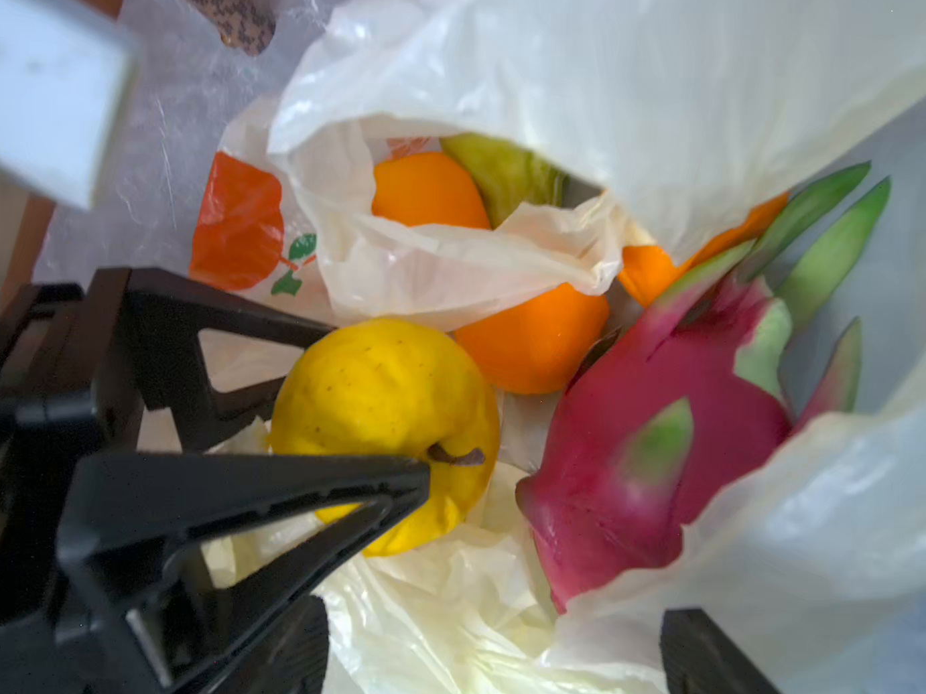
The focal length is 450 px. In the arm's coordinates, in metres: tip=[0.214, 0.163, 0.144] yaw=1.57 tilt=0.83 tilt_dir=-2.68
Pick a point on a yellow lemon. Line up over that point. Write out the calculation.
Yellow lemon: at (379, 401)
Going straight down, the gripper lands at: (564, 571)
Offset right in the image ≈ -0.040 m
Offset up in the image ≈ 0.047 m
Image right, in the arm's axes = (cos(yaw), sin(yaw)) = (cos(1.57), sin(1.57)) = (0.001, 1.000)
Image up, in the arm's axes = (-sin(yaw), cos(yaw)) = (-1.000, 0.001)
Move = offset right × image right + offset up × image up = -0.040 × (0.001, 1.000) + 0.047 × (-1.000, 0.001) = (-0.047, -0.040) m
Goal = tip + move = (0.214, 0.163) + (-0.047, -0.040) = (0.167, 0.123) m
Length of the move = √((-0.047)² + (-0.040)²) = 0.062 m
Lined up before the move (within 0.02 m)? 0.062 ≥ 0.02, so no
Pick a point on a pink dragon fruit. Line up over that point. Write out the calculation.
Pink dragon fruit: at (650, 443)
Going straight down, the gripper lands at: (564, 571)
Offset right in the image ≈ 0.030 m
Offset up in the image ≈ 0.036 m
Image right, in the arm's axes = (cos(yaw), sin(yaw)) = (cos(1.57), sin(1.57)) = (0.001, 1.000)
Image up, in the arm's axes = (-sin(yaw), cos(yaw)) = (-1.000, 0.001)
Move = offset right × image right + offset up × image up = 0.030 × (0.001, 1.000) + 0.036 × (-1.000, 0.001) = (-0.036, 0.030) m
Goal = tip + move = (0.214, 0.163) + (-0.036, 0.030) = (0.178, 0.193) m
Length of the move = √((-0.036)² + 0.030²) = 0.047 m
Lined up before the move (within 0.02 m)? 0.047 ≥ 0.02, so no
